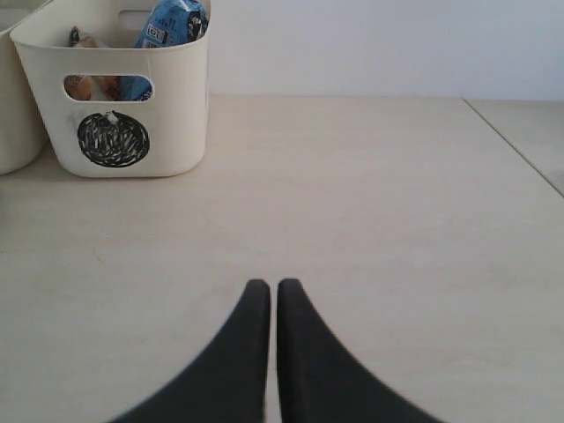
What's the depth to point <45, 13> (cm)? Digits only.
47.3

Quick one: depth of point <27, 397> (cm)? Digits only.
27.5

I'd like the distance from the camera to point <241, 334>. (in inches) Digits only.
3.4

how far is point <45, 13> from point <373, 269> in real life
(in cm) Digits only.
43.4

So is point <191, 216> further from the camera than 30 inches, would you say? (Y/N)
N

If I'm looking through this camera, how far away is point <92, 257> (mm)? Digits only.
376

